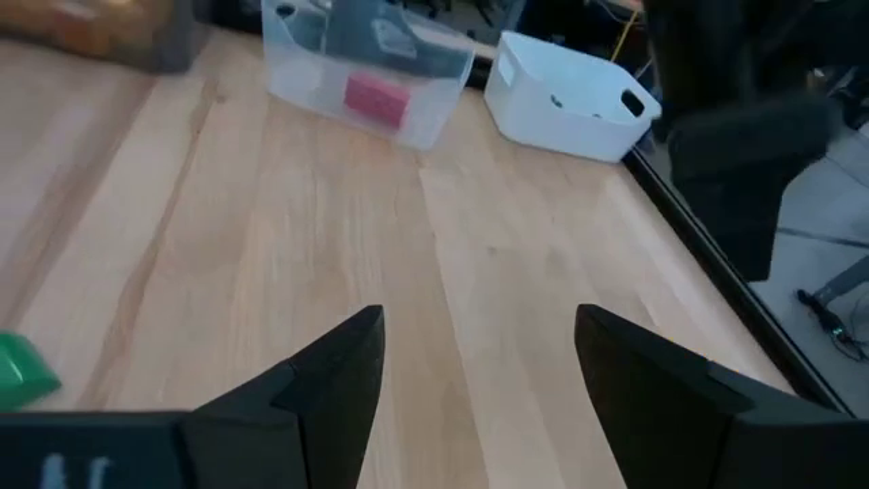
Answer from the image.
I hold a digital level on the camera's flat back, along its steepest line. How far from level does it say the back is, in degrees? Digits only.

49

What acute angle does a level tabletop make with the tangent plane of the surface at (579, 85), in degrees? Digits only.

78

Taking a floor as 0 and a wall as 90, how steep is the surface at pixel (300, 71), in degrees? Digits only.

89

